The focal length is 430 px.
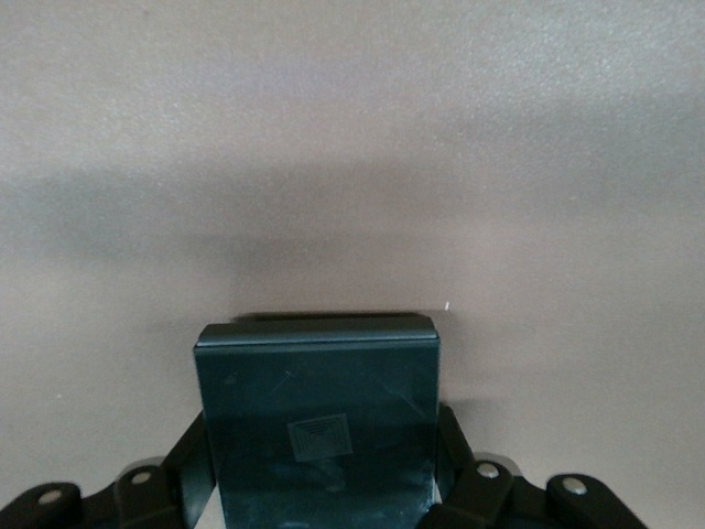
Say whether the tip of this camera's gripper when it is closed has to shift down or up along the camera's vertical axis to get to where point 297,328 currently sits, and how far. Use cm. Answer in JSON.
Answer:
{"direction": "up", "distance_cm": 4.1}

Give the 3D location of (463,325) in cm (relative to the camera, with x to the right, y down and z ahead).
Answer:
(3.5, 1.9, 13.7)

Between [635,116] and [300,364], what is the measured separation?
117mm

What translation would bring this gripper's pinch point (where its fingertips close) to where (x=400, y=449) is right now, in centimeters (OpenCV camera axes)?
(2.5, -0.3, -3.2)

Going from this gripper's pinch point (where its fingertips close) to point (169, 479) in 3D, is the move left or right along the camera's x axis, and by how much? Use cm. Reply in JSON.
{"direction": "left", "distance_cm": 3.9}

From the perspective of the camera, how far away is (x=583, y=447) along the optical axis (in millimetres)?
148

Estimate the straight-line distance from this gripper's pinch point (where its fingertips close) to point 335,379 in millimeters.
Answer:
49

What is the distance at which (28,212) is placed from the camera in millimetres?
134

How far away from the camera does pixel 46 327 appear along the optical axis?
145 mm

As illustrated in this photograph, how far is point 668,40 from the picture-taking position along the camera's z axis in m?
0.11

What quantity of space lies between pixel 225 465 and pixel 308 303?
0.06 meters

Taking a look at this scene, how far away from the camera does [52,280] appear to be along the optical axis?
140 mm

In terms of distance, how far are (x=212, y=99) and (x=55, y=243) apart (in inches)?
2.77

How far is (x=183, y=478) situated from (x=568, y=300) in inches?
4.95

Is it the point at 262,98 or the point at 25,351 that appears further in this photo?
the point at 25,351

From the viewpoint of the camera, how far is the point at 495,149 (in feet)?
0.40

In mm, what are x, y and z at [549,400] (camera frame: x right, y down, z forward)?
(66, 45, 143)

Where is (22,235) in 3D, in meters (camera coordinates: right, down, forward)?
(-0.107, -0.010, 0.136)

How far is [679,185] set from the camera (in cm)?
12.2

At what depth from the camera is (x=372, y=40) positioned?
0.380 ft

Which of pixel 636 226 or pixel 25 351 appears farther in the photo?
pixel 25 351

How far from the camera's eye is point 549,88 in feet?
0.38

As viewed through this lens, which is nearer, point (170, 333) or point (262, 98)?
point (262, 98)

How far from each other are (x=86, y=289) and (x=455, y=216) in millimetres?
122

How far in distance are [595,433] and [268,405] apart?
0.367 ft
